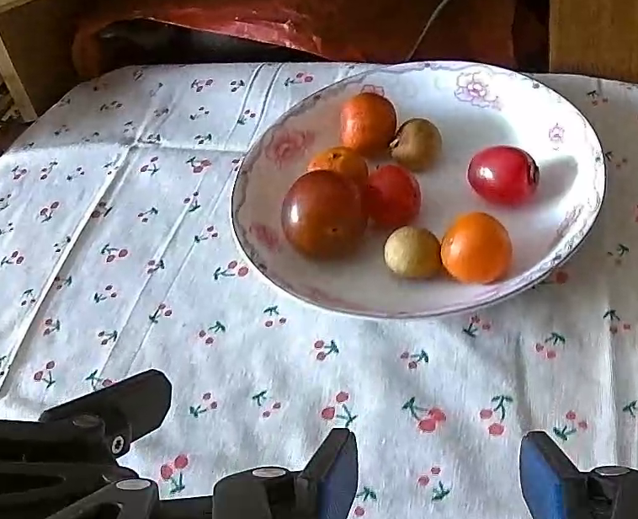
From where this photo was taken, how far away is the small red tomato at <395, 195> in cm? Answer in a sentence.
Answer: The distance from the camera to the small red tomato at <395, 195> comes out to 29.3 cm.
In this picture, how far from the camera is the brownish round fruit at <416, 142> in cm? Answer in a sentence.
Answer: By my estimate, the brownish round fruit at <416, 142> is 31.8 cm from the camera.
Depth of the small orange at <338, 161> from the viewer in cm? Answer in a sentence.
Answer: The small orange at <338, 161> lies at roughly 31.3 cm from the camera.
Please report the distance between the lens and the pale tan round fruit at <413, 252>. (in cm) Answer in a sentence.
Answer: The scene depth at the pale tan round fruit at <413, 252> is 26.9 cm.
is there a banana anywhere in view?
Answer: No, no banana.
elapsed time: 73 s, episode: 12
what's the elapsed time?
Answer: The elapsed time is 73 s.
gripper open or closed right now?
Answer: Open.
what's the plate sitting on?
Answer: The cherry-print cloth.
